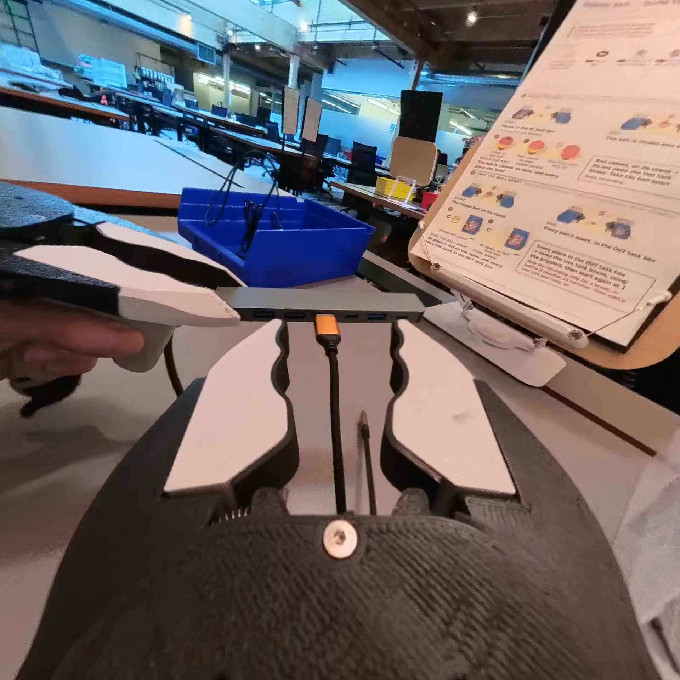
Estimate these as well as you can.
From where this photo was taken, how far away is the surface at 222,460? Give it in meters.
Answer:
Approximately 0.067 m.
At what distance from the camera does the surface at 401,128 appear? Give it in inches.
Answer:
About 71.0 in.
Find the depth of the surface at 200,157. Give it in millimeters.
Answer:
That's 1218 mm.
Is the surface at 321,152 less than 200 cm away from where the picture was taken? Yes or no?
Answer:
No
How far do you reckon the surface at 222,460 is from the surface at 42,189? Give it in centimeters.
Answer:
73.6 cm or so.
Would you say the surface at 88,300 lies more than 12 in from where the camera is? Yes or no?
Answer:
No
